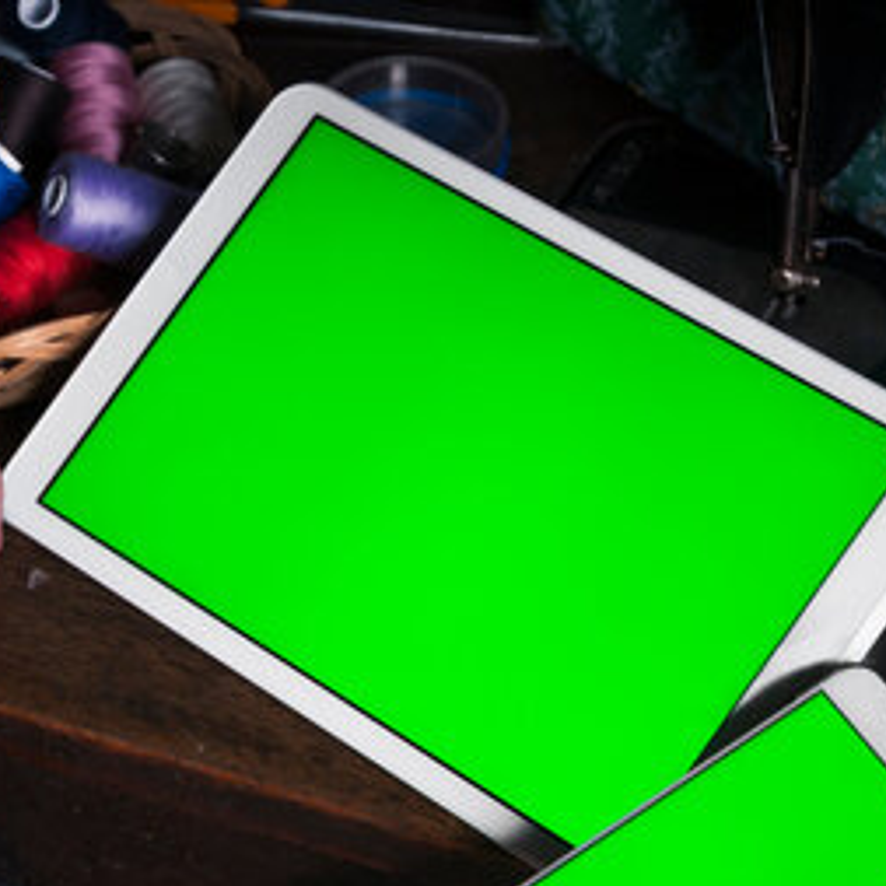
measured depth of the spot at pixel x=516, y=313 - 71.6 cm.
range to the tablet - 70.5 cm.
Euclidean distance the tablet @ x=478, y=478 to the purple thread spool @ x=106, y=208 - 14.3 cm.
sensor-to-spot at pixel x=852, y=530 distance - 67.7 cm.
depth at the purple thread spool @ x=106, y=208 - 75.6 cm.
